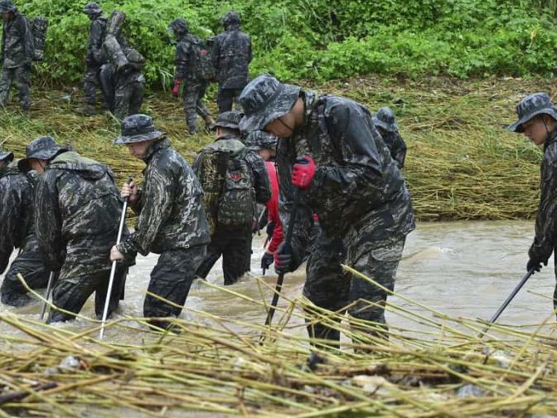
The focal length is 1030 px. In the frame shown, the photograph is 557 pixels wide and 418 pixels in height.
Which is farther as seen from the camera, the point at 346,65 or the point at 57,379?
the point at 346,65

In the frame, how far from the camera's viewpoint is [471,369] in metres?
3.74

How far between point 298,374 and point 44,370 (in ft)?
3.10

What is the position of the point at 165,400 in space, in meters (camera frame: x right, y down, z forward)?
(-0.38, 0.65, 3.47)

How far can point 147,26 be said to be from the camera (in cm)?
1886

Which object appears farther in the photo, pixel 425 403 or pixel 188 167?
pixel 188 167

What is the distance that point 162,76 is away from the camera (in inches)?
755

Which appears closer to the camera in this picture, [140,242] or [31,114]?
[140,242]

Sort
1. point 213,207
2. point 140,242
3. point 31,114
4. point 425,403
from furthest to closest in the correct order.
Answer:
point 31,114 → point 213,207 → point 140,242 → point 425,403

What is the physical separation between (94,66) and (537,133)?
12503mm

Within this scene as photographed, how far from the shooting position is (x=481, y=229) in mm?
12229

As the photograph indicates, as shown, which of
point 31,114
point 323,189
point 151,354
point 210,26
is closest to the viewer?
point 151,354

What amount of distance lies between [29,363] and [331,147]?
8.07 feet

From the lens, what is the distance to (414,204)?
12.9 m

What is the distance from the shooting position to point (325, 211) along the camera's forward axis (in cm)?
578

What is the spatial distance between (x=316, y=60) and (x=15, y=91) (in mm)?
5943

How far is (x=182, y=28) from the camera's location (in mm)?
16574

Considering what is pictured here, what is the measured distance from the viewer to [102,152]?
1440 centimetres

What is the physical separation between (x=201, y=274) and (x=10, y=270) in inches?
74.1

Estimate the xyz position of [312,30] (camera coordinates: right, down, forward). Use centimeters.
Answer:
(71, -381, 2196)

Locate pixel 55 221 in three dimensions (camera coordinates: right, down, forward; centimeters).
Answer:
(-161, 9, 742)

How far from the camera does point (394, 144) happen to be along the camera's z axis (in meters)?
11.1

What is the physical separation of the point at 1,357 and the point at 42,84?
51.9ft
